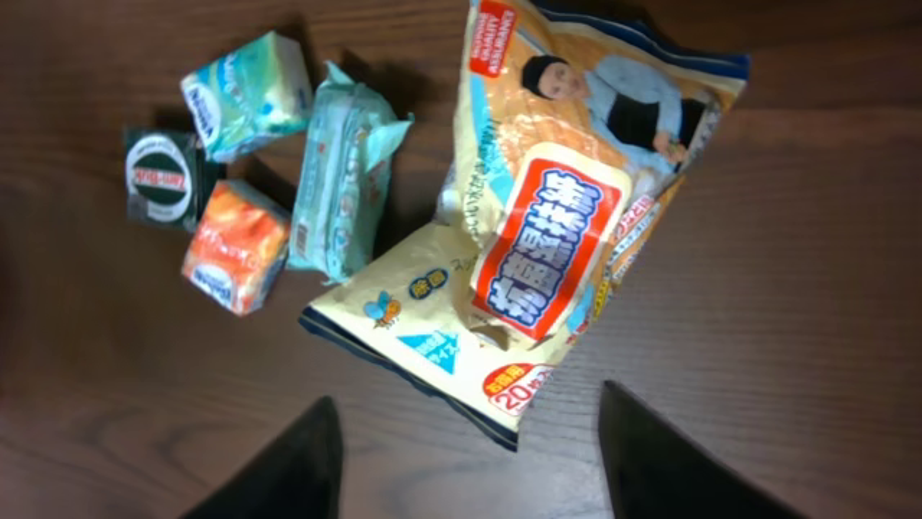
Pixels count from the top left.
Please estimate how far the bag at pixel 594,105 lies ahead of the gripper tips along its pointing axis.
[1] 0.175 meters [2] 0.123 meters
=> 2
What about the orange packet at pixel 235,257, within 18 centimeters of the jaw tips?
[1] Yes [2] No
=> 2
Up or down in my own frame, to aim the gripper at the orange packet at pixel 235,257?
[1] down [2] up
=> 1
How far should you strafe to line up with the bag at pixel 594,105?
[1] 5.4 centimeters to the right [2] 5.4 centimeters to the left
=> 1
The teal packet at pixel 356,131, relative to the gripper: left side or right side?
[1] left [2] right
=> 1
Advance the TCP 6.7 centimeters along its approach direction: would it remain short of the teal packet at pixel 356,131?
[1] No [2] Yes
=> 2
